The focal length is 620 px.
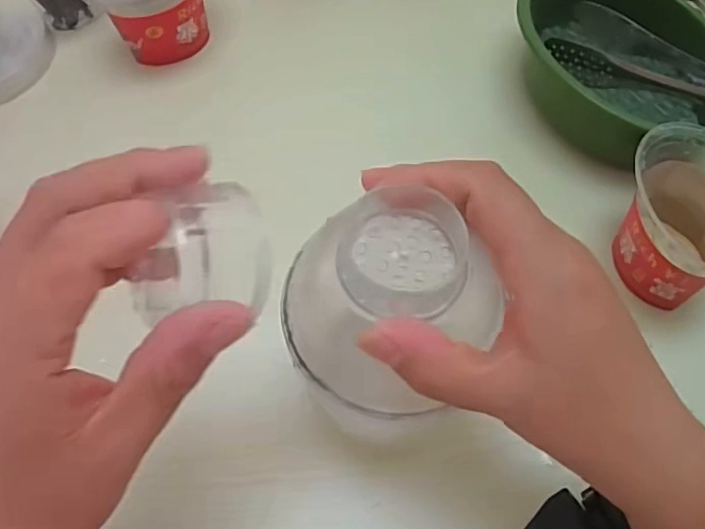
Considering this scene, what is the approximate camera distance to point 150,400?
0.148m

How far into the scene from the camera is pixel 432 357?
186 millimetres

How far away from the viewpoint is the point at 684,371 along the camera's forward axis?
35.8 centimetres

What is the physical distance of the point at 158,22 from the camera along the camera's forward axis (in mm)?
423

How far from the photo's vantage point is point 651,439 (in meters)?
0.184

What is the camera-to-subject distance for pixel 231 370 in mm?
320

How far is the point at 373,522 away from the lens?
32.4 cm
